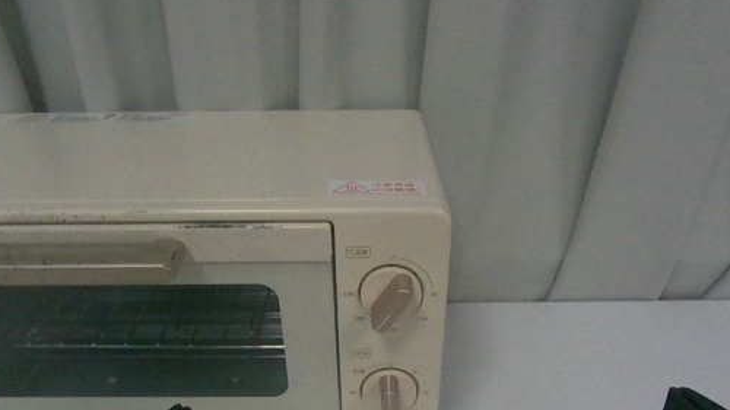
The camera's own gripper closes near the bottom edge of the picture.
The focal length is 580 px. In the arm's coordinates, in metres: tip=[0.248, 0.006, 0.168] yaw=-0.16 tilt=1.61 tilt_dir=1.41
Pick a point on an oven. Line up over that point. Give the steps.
Oven: pixel (170, 279)
Going straight down, the gripper lands: below the picture
Offset right in the picture ≈ -0.103 m
Offset up in the picture ≈ 0.180 m
Picture right, in the arm's axes = (cos(yaw), sin(yaw)) = (cos(-0.16), sin(-0.16)) = (0.987, -0.159)
Picture up, in the arm's axes = (-sin(yaw), cos(yaw)) = (0.159, 0.987)
Move = offset right * picture right + offset up * picture up = -0.103 * (0.987, -0.159) + 0.180 * (0.159, 0.987) = (-0.073, 0.194) m
New position = tip + move = (0.248, 0.006) + (-0.073, 0.194) = (0.175, 0.200) m
Length of the move = sqrt((-0.073)^2 + 0.194^2) = 0.207 m
Lined up before the move (within 0.02 m)? 0.207 >= 0.02, so no
